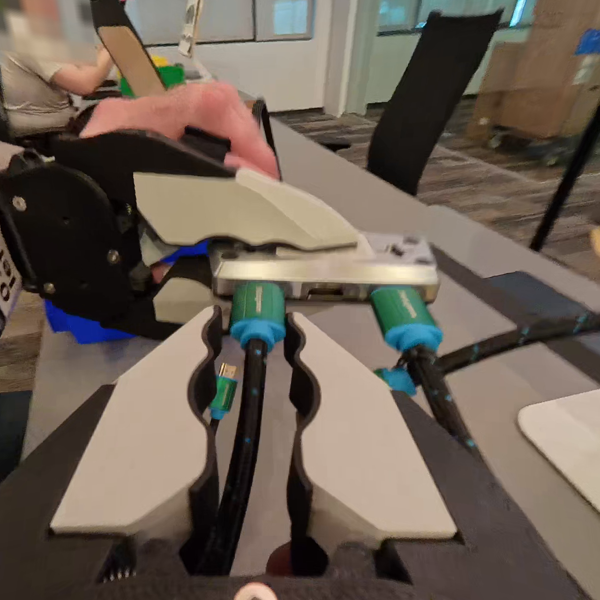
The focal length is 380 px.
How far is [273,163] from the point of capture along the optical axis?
195 millimetres

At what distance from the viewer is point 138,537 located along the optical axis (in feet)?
0.18

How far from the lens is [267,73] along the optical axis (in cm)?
491.7

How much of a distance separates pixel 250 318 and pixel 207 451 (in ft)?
0.21

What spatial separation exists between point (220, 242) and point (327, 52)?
18.773 feet

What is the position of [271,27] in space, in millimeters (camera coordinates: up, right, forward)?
(3065, -391, 4775)

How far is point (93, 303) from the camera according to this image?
175mm

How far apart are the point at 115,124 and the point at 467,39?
121.3 centimetres

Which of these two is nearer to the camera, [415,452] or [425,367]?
[415,452]

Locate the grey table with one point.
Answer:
[363,187]

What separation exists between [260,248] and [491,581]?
13.1cm

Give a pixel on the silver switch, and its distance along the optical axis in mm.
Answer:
(325, 272), 153 mm

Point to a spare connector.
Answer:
[224, 389]

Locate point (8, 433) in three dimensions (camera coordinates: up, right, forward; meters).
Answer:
(-0.141, -0.310, 0.349)

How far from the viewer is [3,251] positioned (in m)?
0.15

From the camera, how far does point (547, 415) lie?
0.39 metres

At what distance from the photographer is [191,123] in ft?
0.58

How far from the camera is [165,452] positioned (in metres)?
0.07
